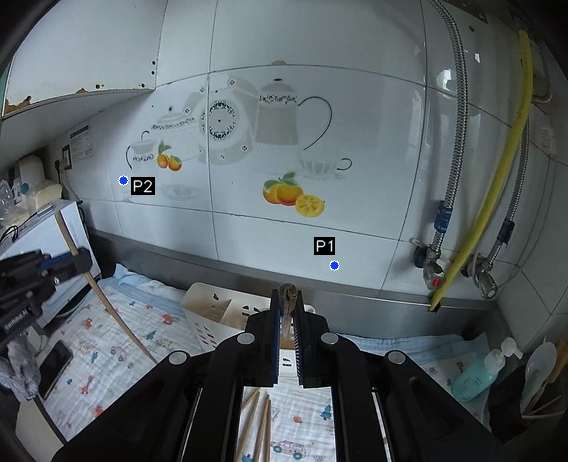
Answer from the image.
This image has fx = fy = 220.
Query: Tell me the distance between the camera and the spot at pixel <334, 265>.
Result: 14.9 inches
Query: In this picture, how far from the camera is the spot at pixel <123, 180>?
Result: 15.9 inches
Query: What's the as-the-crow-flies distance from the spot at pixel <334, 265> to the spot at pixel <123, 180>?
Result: 20.0 inches
